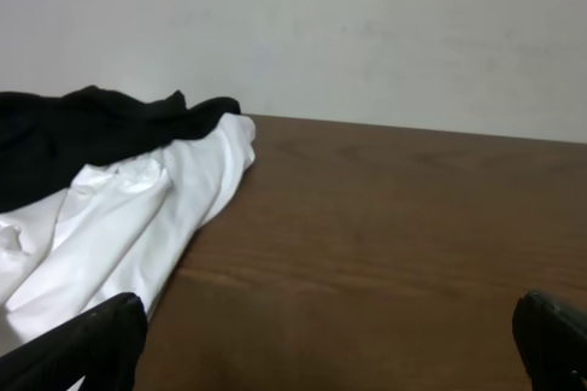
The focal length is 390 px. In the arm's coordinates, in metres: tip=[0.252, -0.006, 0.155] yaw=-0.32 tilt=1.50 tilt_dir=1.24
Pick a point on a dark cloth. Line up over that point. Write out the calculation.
Dark cloth: at (22, 138)
Spot straight below the gripper: below the picture
Offset right in the picture ~ -0.283 m
Offset up in the picture ~ 0.271 m
Picture right, in the arm's axes = (cos(yaw), sin(yaw)) = (cos(-0.32), sin(-0.32)) = (0.949, -0.315)
Picture up, in the arm's axes = (-sin(yaw), cos(yaw)) = (0.315, 0.949)
Move = offset right * picture right + offset up * picture up = -0.283 * (0.949, -0.315) + 0.271 * (0.315, 0.949) = (-0.183, 0.346) m
Target = tip + move = (0.252, -0.006) + (-0.183, 0.346) = (0.069, 0.340) m
Length of the move = sqrt((-0.183)**2 + 0.346**2) = 0.391 m
Lined up to begin with (within 0.02 m)? 0.391 >= 0.02, so no
